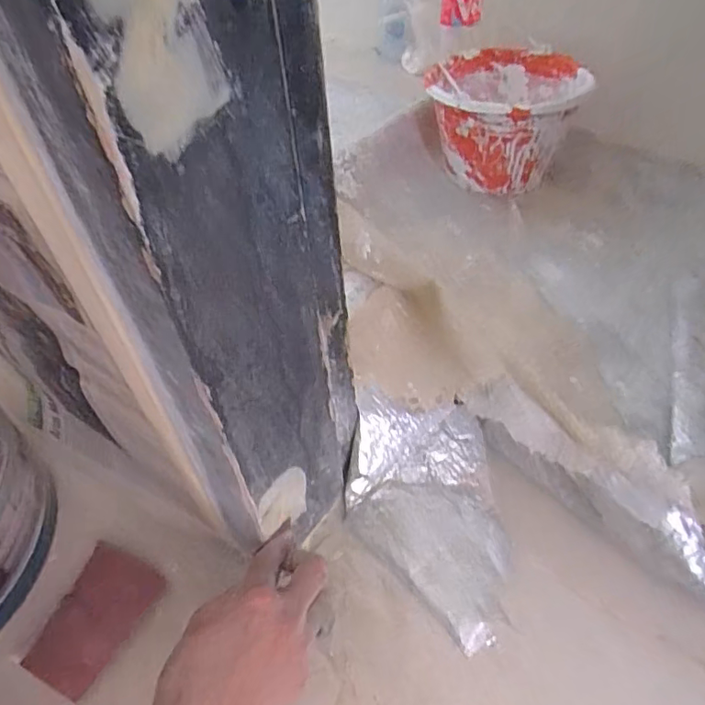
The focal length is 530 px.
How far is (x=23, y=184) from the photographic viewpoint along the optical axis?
0.769 feet

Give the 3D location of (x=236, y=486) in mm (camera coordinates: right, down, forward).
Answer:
(-77, 89, 355)

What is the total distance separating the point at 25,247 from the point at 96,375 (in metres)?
0.115

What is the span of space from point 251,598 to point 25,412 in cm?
36.2

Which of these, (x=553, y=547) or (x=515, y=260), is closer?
(x=553, y=547)

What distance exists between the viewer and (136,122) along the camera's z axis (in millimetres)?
187

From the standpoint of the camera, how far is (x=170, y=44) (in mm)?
186

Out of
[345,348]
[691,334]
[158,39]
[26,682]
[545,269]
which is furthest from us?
[26,682]

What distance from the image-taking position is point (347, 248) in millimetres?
519

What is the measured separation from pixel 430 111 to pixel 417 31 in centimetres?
43.3

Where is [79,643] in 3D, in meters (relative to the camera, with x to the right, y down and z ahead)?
(-0.205, 0.218, 0.401)

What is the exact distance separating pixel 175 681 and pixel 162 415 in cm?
15.2

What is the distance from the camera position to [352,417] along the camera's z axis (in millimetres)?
470

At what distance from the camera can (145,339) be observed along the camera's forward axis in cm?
27.4

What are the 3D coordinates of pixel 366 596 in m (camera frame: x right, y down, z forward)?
(0.012, 0.198, 0.433)

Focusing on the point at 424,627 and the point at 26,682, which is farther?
the point at 26,682

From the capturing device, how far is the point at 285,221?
0.273 meters

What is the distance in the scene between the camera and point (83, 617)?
41.3 centimetres

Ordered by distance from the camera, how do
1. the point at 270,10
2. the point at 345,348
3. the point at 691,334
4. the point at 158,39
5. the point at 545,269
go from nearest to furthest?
the point at 158,39
the point at 270,10
the point at 345,348
the point at 691,334
the point at 545,269

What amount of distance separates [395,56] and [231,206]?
1270 millimetres

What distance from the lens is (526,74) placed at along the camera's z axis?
0.879 m

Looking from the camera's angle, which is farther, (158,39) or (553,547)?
(553,547)

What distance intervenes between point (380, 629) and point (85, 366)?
11.70 inches
